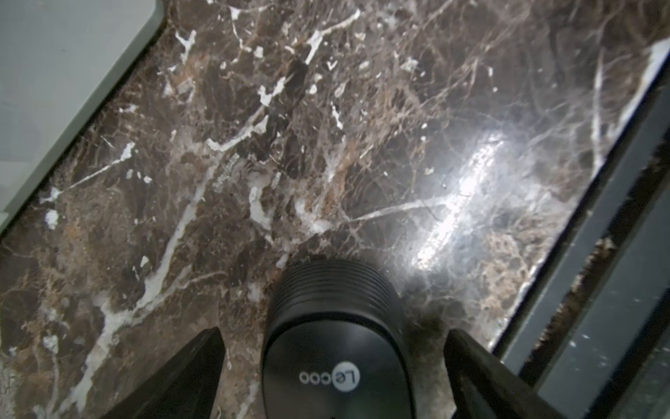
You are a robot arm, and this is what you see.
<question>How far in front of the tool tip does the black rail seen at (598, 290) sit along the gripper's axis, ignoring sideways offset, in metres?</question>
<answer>0.009</answer>
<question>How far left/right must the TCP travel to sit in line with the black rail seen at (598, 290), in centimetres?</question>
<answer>right 10.9</answer>
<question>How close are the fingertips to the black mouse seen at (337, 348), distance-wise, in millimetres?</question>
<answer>18</answer>
